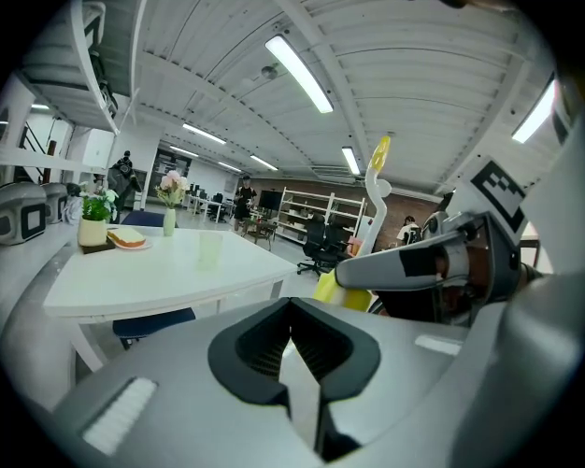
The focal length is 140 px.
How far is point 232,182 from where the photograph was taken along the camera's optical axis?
4.979 metres

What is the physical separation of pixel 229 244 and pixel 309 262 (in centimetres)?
265.5

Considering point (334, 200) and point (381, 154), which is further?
point (334, 200)

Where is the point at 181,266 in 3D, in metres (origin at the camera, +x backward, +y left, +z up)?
(-0.358, 0.337, -0.102)

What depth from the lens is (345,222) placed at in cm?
412.5

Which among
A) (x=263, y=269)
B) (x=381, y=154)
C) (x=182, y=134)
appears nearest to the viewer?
(x=381, y=154)

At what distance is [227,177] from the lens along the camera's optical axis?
4945mm

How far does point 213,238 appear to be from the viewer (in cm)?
43.7

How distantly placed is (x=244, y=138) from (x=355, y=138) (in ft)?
9.921

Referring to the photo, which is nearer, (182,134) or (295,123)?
(295,123)

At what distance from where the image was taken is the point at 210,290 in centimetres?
32.0

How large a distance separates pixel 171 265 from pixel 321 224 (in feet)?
8.265

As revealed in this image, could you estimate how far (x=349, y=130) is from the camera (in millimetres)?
2186

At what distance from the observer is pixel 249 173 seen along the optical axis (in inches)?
207.61

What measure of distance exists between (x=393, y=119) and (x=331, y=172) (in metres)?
2.695

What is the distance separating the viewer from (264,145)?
12.105 ft

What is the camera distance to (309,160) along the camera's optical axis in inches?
160.26

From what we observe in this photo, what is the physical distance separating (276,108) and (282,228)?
3.489 meters

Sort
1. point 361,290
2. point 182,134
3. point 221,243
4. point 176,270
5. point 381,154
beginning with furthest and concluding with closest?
point 182,134, point 221,243, point 176,270, point 381,154, point 361,290

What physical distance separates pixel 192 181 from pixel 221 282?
565.7cm

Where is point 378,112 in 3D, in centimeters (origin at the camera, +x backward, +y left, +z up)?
(-151.7, -132.4, 184.3)

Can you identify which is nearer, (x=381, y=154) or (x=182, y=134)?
(x=381, y=154)

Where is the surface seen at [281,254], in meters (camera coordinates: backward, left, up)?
(-3.260, 0.253, -0.484)
